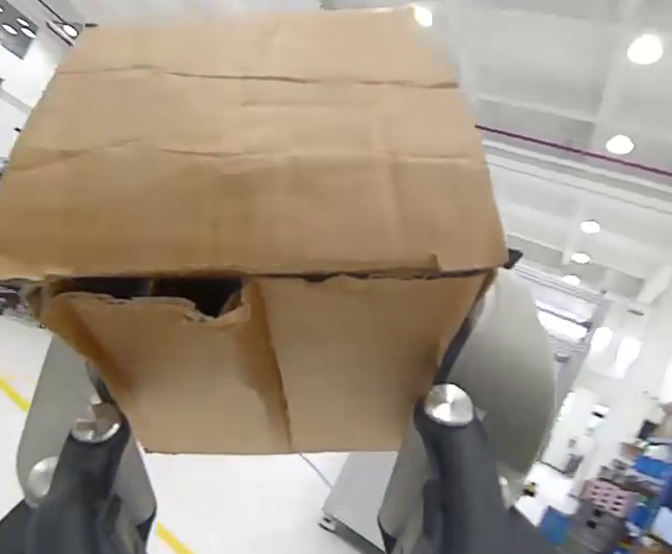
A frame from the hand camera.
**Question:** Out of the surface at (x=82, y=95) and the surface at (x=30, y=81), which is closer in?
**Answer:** Of the surface at (x=82, y=95) and the surface at (x=30, y=81), the lower depth value goes to the surface at (x=82, y=95).

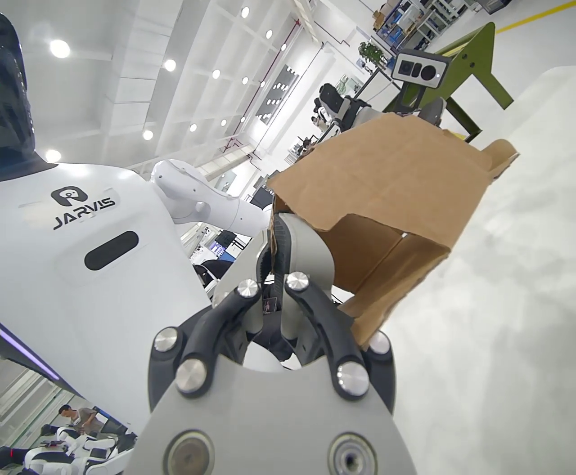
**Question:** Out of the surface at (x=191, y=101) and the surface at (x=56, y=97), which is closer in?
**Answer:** Of the surface at (x=191, y=101) and the surface at (x=56, y=97), the lower depth value goes to the surface at (x=56, y=97).

